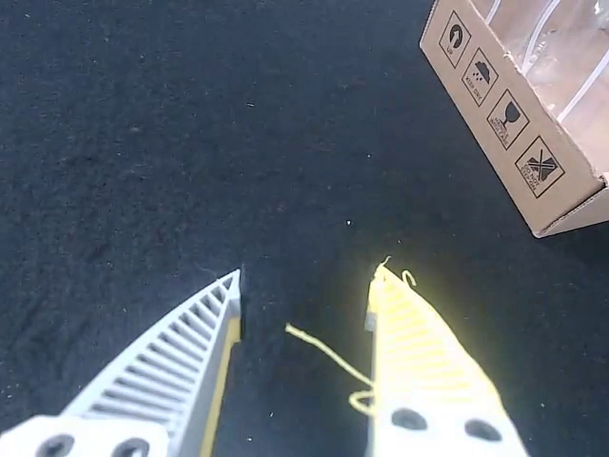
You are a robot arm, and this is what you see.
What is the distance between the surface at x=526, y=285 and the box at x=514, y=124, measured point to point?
~8.3 cm
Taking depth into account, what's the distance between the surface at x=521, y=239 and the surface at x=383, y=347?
That's roughly 16.4 cm.
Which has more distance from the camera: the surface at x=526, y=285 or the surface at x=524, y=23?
The surface at x=524, y=23 is further.
